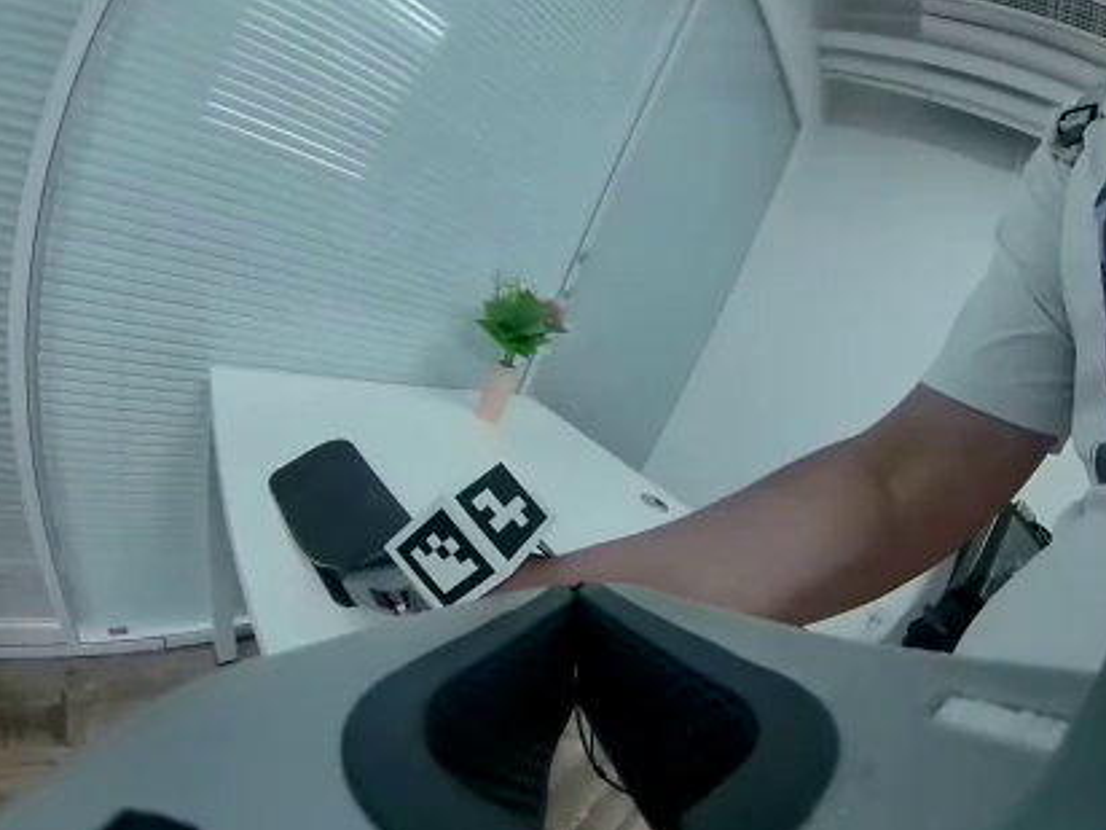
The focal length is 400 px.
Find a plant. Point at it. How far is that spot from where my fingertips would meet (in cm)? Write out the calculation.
Where the fingertips would meet: pixel (609, 562), depth: about 11.0 cm
Plant: pixel (516, 320), depth: about 80.3 cm
Forward = object depth - fingertip depth = 80.3 - 11.0 = 69.3 cm
Right of the fingertips: about -13.9 cm
Down from the fingertips: about -16.6 cm
Total distance = sqrt(forward^2 + right^2 + down^2) = sqrt(69.3^2 + (-13.9)^2 + (-16.6)^2) = 72.6 cm
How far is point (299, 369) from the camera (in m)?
0.698
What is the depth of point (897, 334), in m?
1.658
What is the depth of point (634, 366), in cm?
159.3
